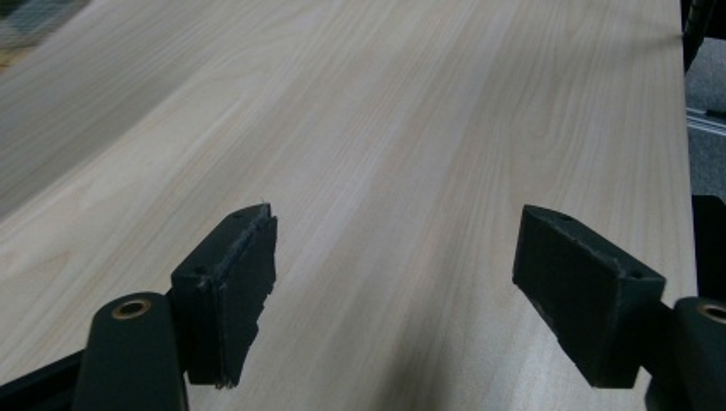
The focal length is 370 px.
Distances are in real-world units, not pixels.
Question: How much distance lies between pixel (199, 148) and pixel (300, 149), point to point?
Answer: Approximately 52 mm.

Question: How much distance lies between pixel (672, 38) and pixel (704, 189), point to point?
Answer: Approximately 957 mm.

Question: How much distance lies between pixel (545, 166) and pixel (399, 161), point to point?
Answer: Approximately 71 mm.

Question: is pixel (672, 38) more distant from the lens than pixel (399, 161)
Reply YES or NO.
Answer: YES

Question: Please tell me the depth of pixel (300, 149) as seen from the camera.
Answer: Maybe 189 mm.

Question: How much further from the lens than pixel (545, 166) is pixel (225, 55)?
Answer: Roughly 55 mm.

